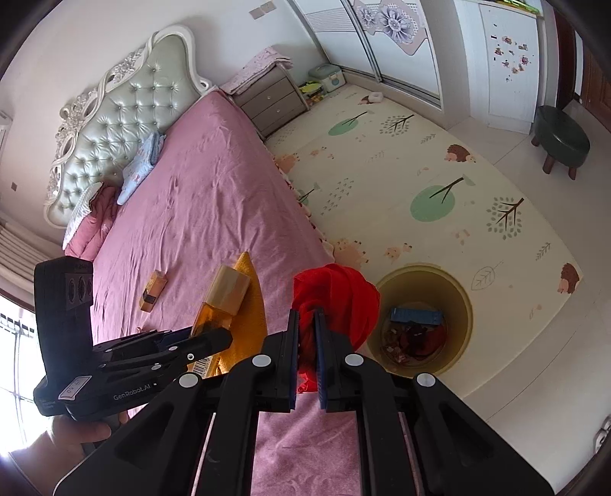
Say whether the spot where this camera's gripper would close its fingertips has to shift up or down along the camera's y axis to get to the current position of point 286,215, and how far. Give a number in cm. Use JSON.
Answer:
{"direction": "up", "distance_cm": 13.1}

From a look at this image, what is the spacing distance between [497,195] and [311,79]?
165.9 cm

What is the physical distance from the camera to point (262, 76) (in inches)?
47.59

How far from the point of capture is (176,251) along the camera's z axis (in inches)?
23.06

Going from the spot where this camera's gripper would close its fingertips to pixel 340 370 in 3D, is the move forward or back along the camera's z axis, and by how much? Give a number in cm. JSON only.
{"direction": "back", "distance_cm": 5.3}

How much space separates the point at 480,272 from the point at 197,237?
91.0 cm

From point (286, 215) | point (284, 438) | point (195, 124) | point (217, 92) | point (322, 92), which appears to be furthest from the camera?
point (322, 92)

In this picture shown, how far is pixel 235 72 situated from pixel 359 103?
0.996 metres

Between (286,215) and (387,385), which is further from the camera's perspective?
(286,215)

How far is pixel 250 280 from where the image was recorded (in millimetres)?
200

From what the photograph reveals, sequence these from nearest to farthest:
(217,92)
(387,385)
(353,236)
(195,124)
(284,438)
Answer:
(387,385) → (284,438) → (353,236) → (195,124) → (217,92)

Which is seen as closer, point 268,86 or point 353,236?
point 353,236

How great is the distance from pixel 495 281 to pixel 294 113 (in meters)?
1.622

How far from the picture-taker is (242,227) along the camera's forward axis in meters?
0.496

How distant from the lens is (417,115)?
3.439ft

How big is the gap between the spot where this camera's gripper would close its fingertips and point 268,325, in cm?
25.9

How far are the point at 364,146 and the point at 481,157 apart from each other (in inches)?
24.31

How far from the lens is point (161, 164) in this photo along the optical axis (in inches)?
42.90

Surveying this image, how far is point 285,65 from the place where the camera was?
119.3 centimetres

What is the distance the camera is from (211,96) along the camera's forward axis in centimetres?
120.4

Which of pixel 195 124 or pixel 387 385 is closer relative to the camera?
pixel 387 385

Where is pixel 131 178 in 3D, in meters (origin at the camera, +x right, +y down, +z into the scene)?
(-1.209, -0.549, 1.247)

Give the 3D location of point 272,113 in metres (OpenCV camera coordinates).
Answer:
(-0.221, -1.023, 1.442)

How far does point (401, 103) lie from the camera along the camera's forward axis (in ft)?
3.708

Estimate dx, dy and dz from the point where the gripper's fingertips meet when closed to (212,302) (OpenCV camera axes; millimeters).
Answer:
(-75, 1, 48)

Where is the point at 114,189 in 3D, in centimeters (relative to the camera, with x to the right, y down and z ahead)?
(-155.8, -55.2, 140.8)

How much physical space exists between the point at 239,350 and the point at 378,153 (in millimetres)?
1146
